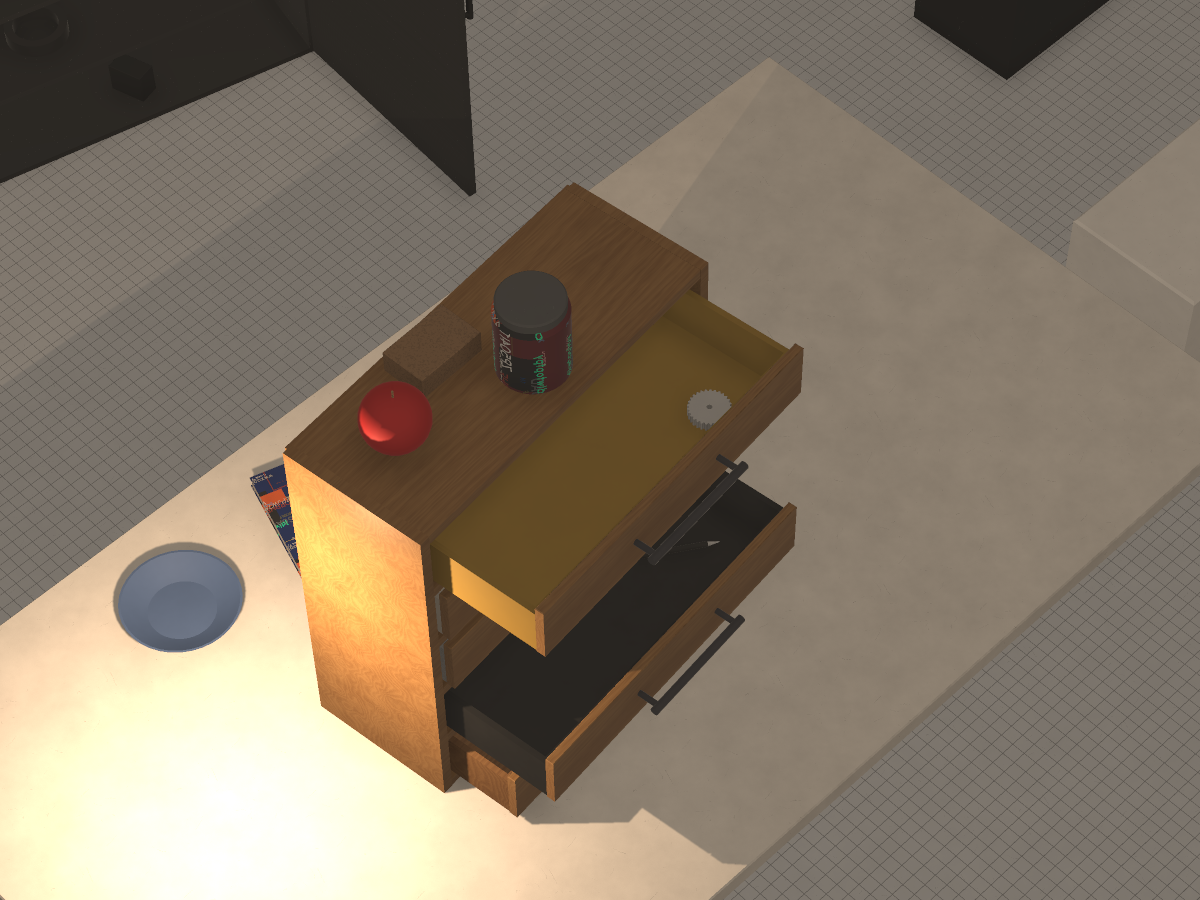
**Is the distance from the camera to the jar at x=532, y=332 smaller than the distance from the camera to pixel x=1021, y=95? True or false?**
true

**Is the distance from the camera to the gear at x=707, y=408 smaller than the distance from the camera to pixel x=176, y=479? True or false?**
true

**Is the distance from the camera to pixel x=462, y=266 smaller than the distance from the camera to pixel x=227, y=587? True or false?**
false

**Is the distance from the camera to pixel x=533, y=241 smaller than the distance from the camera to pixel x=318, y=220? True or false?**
true

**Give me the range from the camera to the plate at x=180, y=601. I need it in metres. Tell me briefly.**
Roughly 3.99 m from the viewpoint.

